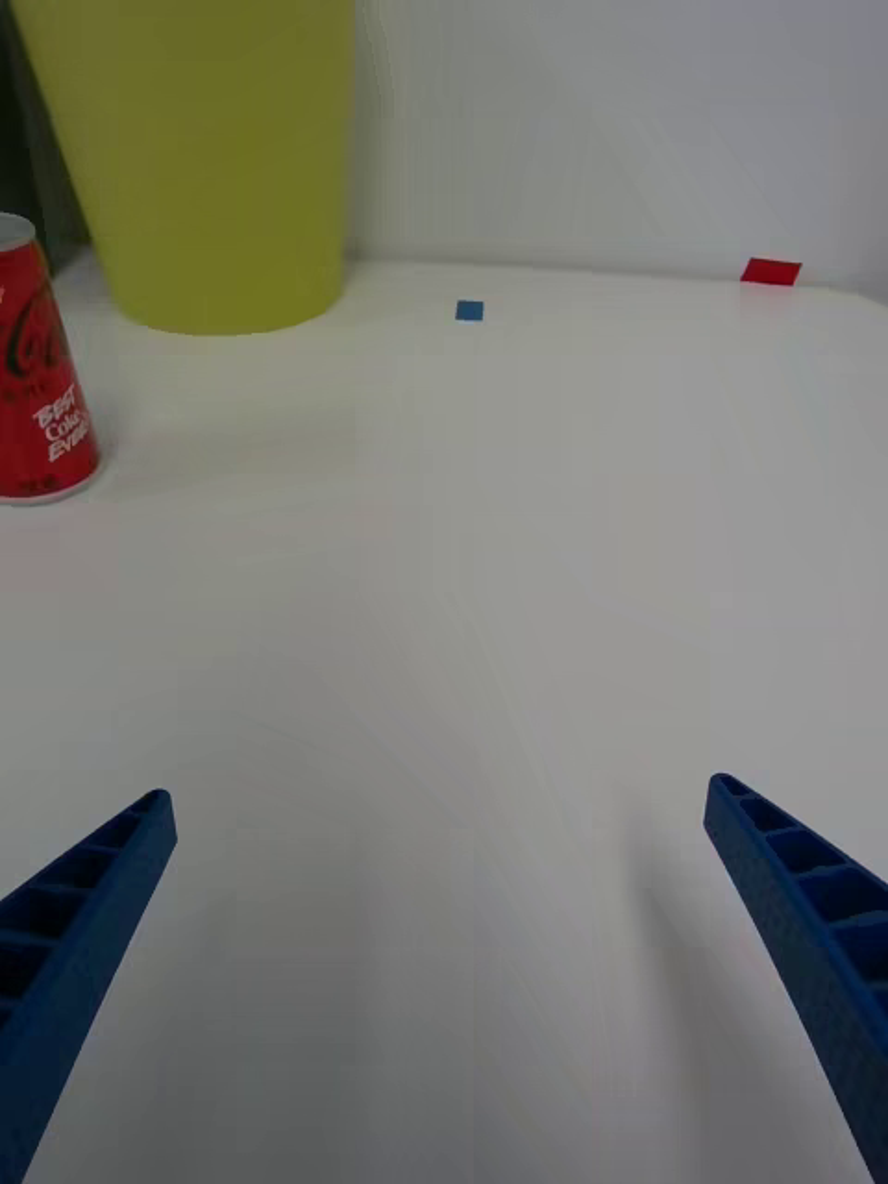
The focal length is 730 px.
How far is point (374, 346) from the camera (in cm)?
45.9
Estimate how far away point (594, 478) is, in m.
0.354
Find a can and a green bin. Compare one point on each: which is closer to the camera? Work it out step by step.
Can: pixel (43, 369), depth ≈ 27.9 cm
Green bin: pixel (206, 150), depth ≈ 38.5 cm
Depths: 27.9 < 38.5
Answer: can
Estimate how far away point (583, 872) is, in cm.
19.8
